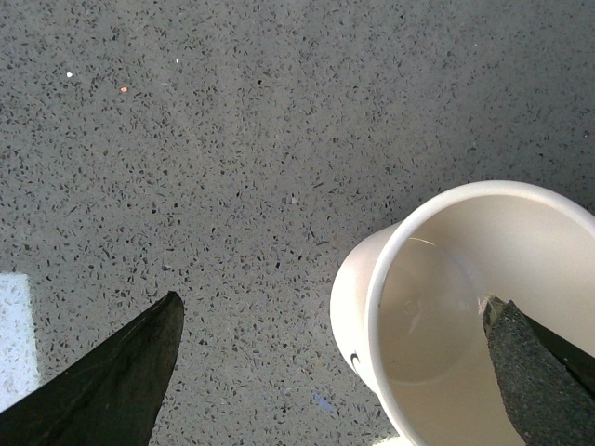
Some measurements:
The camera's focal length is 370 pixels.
<question>what is distance of point x=214, y=185 to the camera
I need it in centimetres. Digits only.</question>
<answer>19.7</answer>
<question>Depth reading at point x=321, y=419? I need it in centimetres. Digits only.</question>
<answer>18.7</answer>
<question>Estimate the distance from the camera to point x=45, y=313. I need it in centimetres. Digits only.</question>
<answer>18.1</answer>
<question>Can you tell how much farther the camera is from point x=582, y=198 than from point x=542, y=190? I need it in centimetres. Digits only.</question>
<answer>10.2</answer>
<question>how far away is point x=317, y=35 from the camera in this shot
I need it in centimetres. Digits only.</question>
<answer>21.5</answer>
<question>Tell me the distance from the viewpoint to point x=481, y=265. I need it in centimetres. Digits only.</question>
<answer>18.4</answer>
